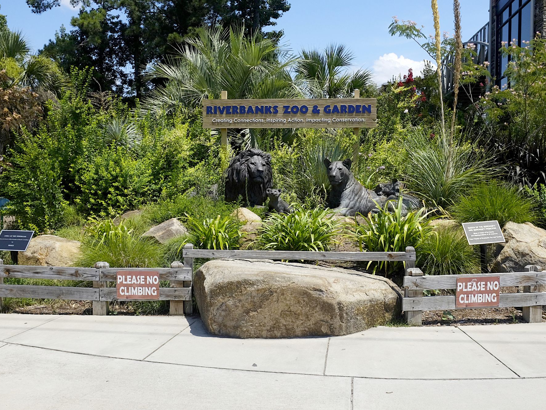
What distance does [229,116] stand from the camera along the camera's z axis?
33.6 ft

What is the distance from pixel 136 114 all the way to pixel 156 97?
2.36m

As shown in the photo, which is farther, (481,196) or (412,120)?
(412,120)

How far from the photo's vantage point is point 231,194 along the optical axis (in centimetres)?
825

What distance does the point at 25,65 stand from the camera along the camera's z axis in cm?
1507

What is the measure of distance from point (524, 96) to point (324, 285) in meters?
7.31

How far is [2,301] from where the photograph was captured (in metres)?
6.31

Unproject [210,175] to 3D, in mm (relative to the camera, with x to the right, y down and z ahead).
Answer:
(-1162, -539, 8941)

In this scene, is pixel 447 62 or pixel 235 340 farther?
pixel 447 62

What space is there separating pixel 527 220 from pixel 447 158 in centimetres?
166

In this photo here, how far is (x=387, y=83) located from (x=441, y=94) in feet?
25.9

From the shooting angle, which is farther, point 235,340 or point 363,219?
point 363,219

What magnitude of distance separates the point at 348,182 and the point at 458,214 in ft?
5.81

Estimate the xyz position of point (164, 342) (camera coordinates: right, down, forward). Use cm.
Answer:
(-110, 139, 493)

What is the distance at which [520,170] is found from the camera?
27.4ft

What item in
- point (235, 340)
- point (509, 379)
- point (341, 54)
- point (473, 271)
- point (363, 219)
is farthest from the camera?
point (341, 54)

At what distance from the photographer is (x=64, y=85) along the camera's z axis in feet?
51.9

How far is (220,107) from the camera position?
10.3 meters

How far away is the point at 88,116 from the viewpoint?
9.88 metres

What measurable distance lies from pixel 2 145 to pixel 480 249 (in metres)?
11.0

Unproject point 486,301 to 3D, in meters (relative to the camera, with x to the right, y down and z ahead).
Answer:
(2.41, 1.09, 5.41)

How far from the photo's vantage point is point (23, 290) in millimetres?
6095

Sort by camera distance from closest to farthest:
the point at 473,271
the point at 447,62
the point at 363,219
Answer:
1. the point at 473,271
2. the point at 363,219
3. the point at 447,62
